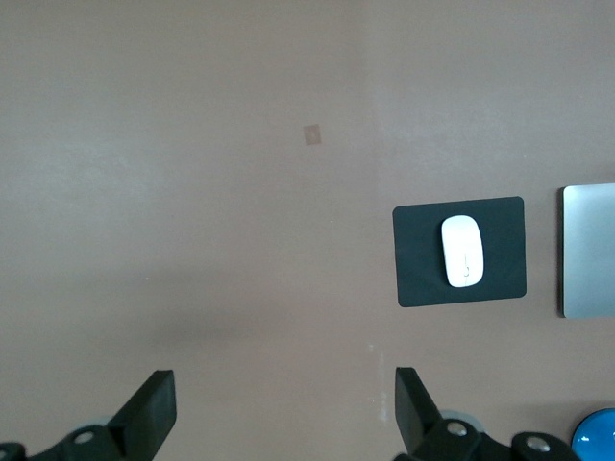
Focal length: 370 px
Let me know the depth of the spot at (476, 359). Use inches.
About 23.8 in.
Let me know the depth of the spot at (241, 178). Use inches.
22.7 in.
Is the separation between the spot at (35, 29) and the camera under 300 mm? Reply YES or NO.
NO.
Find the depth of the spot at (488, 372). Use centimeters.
Approximately 60.8 cm.
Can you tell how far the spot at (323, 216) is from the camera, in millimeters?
About 583 mm from the camera.
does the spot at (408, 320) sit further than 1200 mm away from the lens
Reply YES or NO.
NO.
